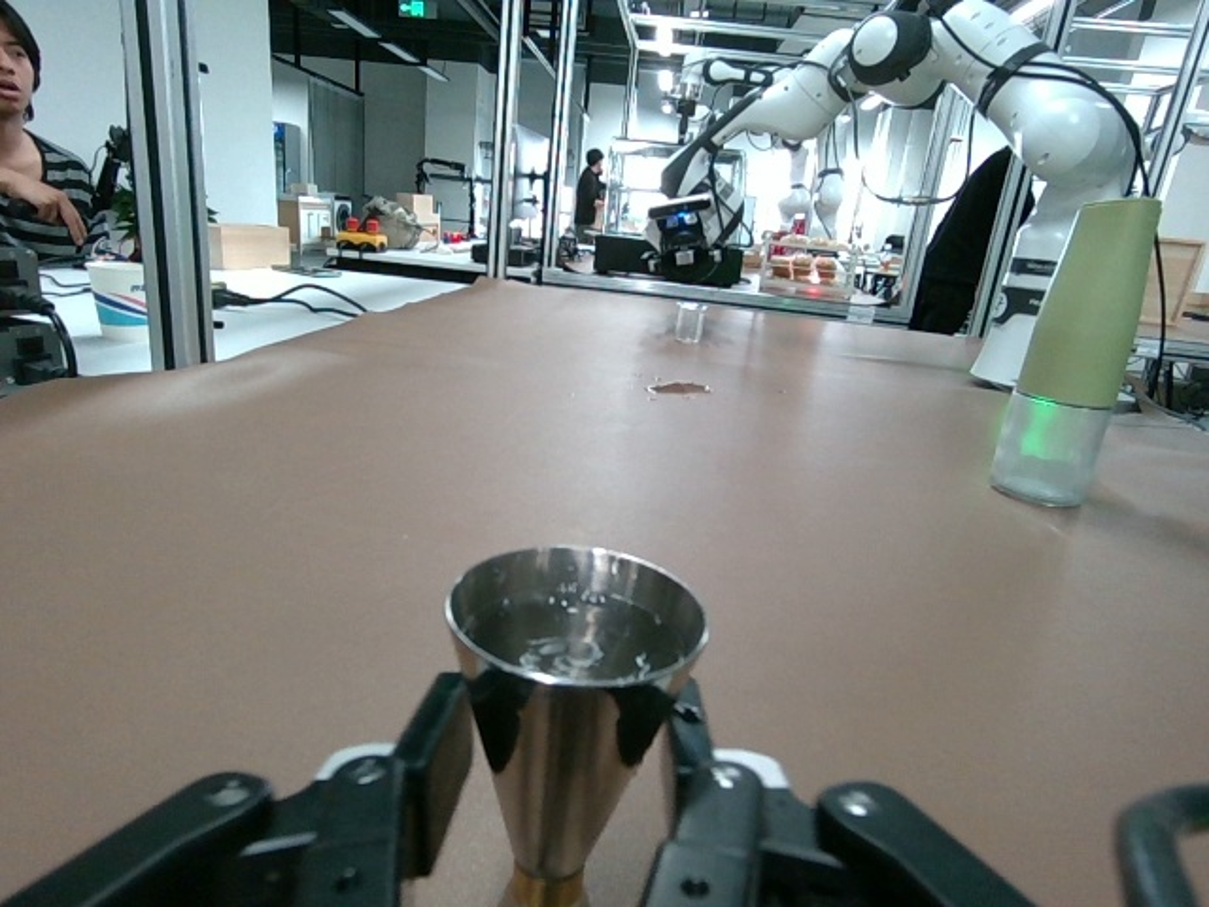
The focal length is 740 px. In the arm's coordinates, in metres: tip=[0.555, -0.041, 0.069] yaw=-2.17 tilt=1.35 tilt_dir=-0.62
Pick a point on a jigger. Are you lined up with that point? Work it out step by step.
Jigger: at (577, 641)
Where the gripper would land if lowered straight down: (564, 738)
Offset right in the image ≈ 0.001 m
Offset up in the image ≈ -0.009 m (measured parallel to the ground, though from here the point appears above the landing spot)
Image right, in the arm's axes = (cos(yaw), sin(yaw)) = (cos(-2.17), sin(-2.17)) = (-0.564, -0.826)
Image up, in the arm's axes = (-sin(yaw), cos(yaw)) = (0.826, -0.564)
Move = offset right * image right + offset up * image up = 0.001 * (-0.564, -0.826) + (-0.009) * (0.826, -0.564) = (-0.008, 0.004) m
Target = tip + move = (0.555, -0.041) + (-0.008, 0.004) = (0.547, -0.037) m
Length of the move = sqrt((-0.008)^2 + 0.004^2) = 0.009 m
Lined up (within 0.02 m)? 0.009 < 0.02, so yes
